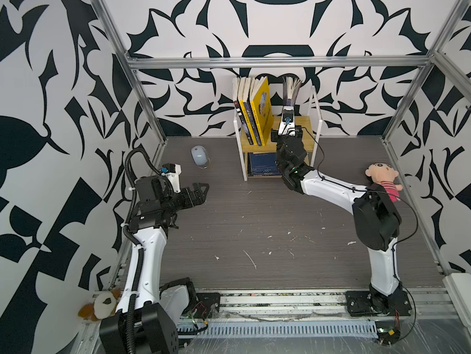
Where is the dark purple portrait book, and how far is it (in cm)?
(247, 103), 77.4 cm
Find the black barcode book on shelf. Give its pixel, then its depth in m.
(238, 105), 0.782 m
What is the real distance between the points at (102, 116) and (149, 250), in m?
0.586
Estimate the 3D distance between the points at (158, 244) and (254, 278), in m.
0.414
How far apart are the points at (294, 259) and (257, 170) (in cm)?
37.7
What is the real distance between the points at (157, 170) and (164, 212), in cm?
15.3
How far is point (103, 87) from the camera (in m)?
0.846
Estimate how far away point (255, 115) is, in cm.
81.6
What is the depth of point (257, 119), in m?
0.826
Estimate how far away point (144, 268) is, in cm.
45.9
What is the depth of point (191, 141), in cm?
126.9
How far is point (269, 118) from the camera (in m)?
0.931
